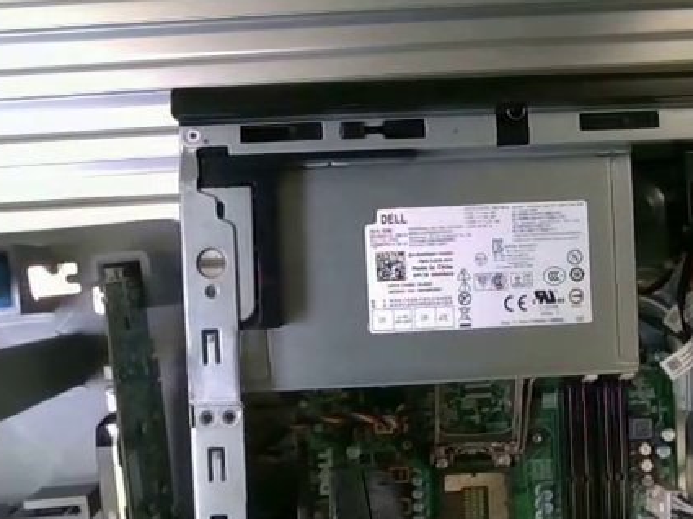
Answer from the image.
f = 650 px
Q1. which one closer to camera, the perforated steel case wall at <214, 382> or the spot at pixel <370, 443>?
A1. The perforated steel case wall at <214, 382>.

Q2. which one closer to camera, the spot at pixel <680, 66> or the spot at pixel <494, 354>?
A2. The spot at pixel <494, 354>.

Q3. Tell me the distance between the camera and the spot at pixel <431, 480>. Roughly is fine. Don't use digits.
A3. Thirty-six centimetres.

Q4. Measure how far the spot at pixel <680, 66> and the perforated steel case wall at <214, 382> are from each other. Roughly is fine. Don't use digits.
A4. Thirty-four centimetres.

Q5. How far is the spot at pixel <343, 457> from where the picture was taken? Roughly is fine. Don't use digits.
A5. Thirty-six centimetres.

